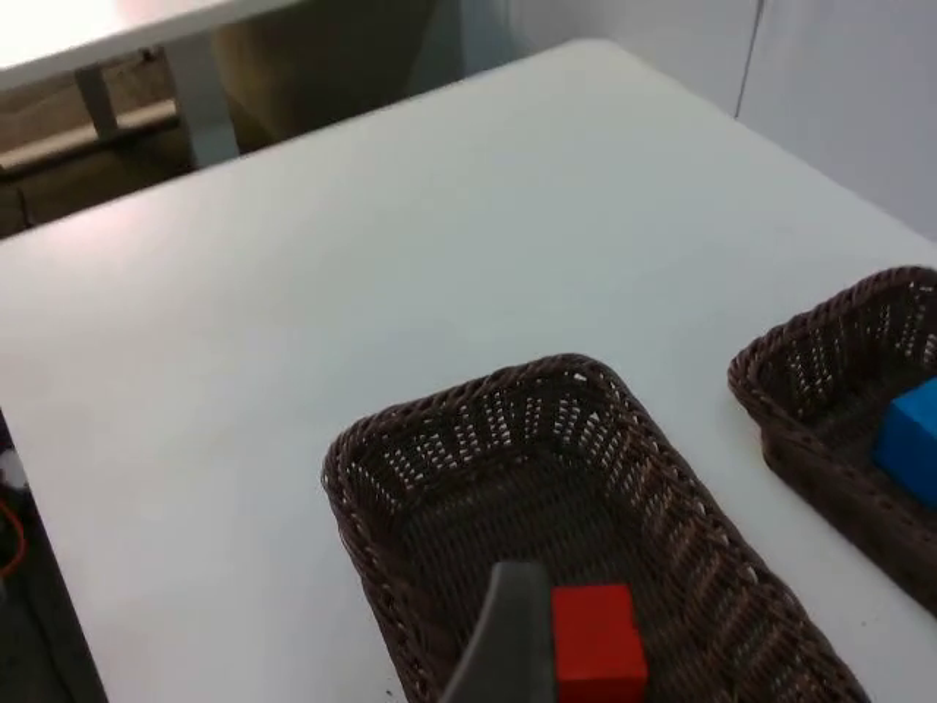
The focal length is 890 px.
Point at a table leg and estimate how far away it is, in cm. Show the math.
Pixel: (207, 88)
Edges: (178, 107), (224, 95)
Apparent span = √((224 − 178)² + (107 − 95)²) = 48 px
Actual span ≈ 6.2 cm
Depth = focal length × actual span ÷ apparent span = 890 × 6.2 ÷ 48 = 115.0 cm
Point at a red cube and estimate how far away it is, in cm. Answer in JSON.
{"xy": [599, 642], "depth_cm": 43.5}
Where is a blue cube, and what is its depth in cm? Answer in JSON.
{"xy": [911, 437], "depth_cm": 52.6}
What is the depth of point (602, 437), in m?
0.558
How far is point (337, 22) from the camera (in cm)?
152.3
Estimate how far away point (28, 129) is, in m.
2.202
